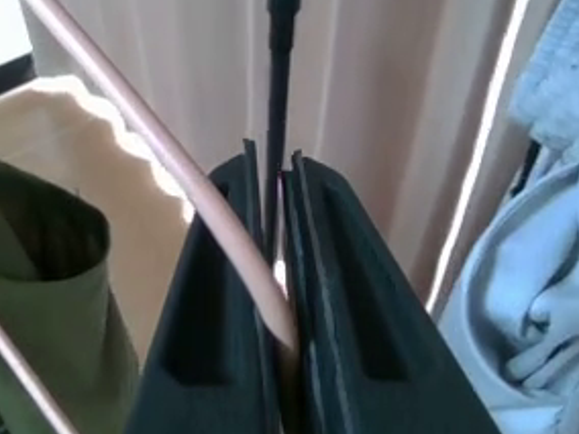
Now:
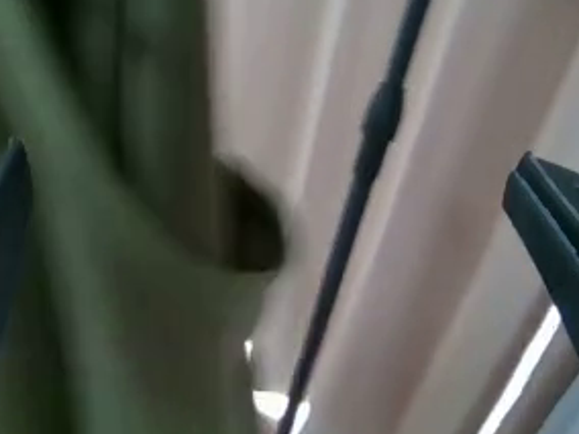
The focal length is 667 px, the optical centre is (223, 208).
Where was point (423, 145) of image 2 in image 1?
[344, 9]
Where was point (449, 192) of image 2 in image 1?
[373, 49]
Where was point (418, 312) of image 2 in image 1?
[370, 165]
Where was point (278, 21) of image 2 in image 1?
out of view
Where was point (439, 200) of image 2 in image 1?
[366, 59]
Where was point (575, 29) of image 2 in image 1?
out of view
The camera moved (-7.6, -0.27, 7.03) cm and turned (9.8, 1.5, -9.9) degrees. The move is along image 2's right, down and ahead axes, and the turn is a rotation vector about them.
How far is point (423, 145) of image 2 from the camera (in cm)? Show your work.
In image 1: (344, 9)
Lens distortion: small
With the camera's turn undone = (344, 9) rotated by (-9.8, -1.5, 9.9) degrees = (344, 150)
Shift in x = 344 - 423 = -79 px
Pixels from centre = 344 - 223 = 121 px
Depth = (focal length * move right - pixels from centre * move ahead) / shift = (667 * (-7.6) - 121 * 7.03) / (-79) = (-5069.2 - 850.63) / (-79) = -5919.83 / (-79) = 74.9 cm
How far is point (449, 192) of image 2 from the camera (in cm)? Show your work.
In image 1: (373, 49)
Lens distortion: small
With the camera's turn undone = (373, 49) rotated by (-9.8, -1.5, 9.9) degrees = (366, 192)
Shift in x = 366 - 449 = -83 px
Pixels from centre = 366 - 223 = 143 px
Depth = (focal length * move right - pixels from centre * move ahead) / shift = (667 * (-7.6) - 143 * 7.03) / (-83) = (-5069.2 - 1005.29) / (-83) = -6074.49 / (-83) = 73.2 cm
